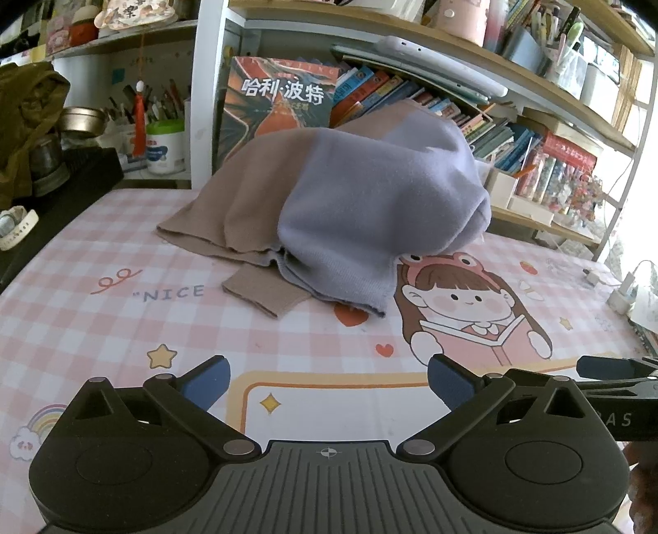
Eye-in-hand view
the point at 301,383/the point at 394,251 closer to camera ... The point at 301,383
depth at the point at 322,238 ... 314mm
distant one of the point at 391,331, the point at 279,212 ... The point at 279,212
